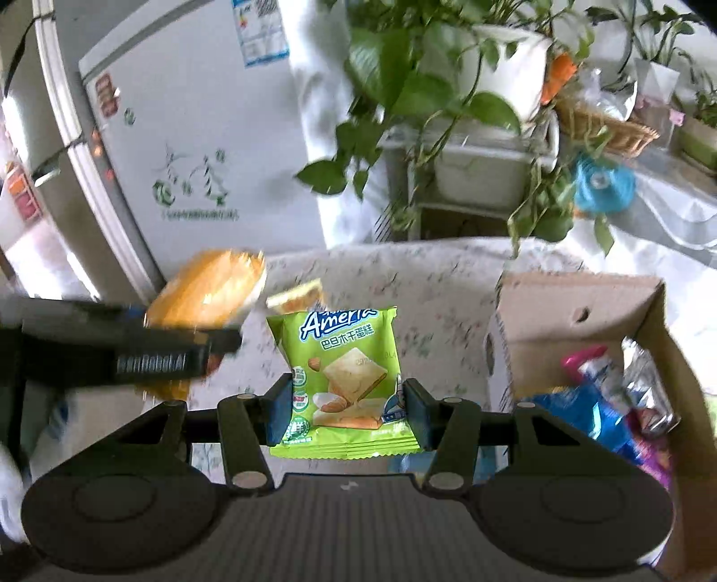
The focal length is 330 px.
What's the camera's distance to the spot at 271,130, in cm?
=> Approximately 37.3 cm
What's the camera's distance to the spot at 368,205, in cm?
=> Approximately 57.9 cm
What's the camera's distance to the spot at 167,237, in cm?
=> Approximately 63.5 cm
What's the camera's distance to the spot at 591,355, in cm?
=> Approximately 24.7 cm
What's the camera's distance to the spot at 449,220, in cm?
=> Approximately 70.8 cm
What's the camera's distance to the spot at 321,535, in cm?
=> Approximately 4.3 cm
